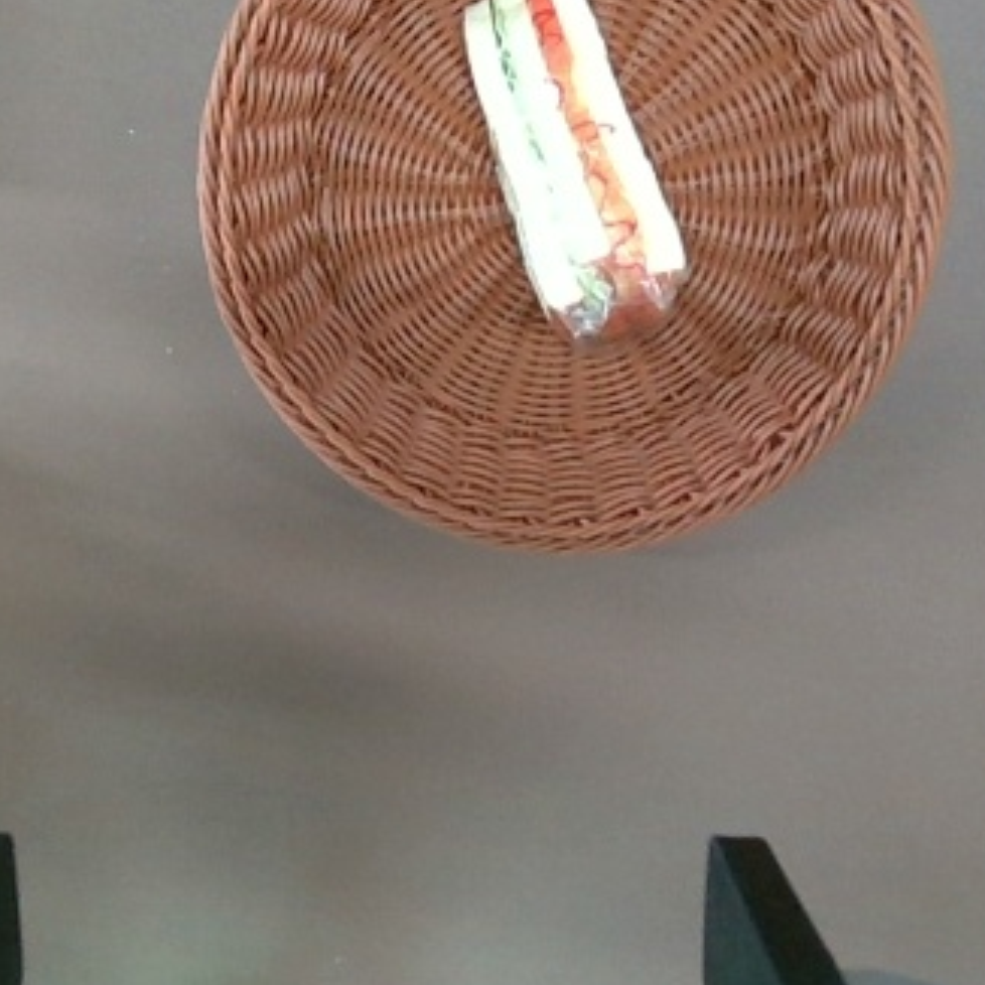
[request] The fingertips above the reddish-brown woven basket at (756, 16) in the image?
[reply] No.
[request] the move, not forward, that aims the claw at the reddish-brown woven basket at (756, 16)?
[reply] Right by 5.3 inches, up by 7.3 inches.
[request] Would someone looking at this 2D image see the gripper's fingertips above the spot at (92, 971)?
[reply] Yes.
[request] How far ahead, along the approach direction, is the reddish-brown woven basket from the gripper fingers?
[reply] 13.5 inches.
